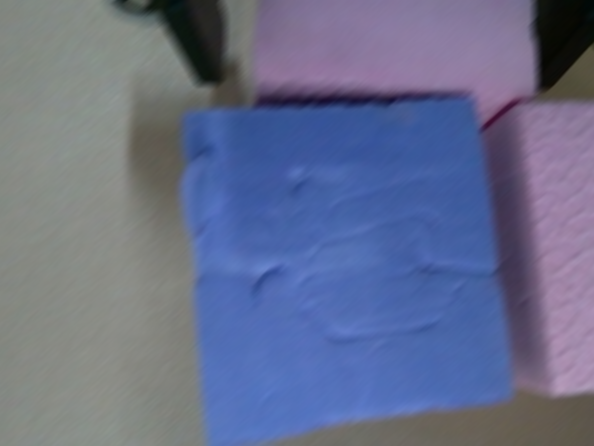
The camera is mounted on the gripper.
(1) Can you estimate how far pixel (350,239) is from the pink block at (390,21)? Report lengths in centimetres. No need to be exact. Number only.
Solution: 5
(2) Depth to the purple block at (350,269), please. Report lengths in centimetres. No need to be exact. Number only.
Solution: 10
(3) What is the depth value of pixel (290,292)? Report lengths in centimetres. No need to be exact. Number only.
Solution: 9
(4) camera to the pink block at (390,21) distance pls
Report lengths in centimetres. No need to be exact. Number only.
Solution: 11
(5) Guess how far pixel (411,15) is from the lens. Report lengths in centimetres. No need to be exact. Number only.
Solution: 11
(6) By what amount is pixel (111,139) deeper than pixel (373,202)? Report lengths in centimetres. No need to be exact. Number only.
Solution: 6
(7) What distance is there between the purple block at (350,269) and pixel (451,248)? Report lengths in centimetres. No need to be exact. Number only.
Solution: 2
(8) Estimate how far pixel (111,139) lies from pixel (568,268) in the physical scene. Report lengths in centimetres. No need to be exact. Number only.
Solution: 13
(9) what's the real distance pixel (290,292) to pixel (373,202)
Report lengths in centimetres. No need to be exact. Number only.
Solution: 2
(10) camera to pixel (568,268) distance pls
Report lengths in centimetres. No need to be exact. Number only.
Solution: 10
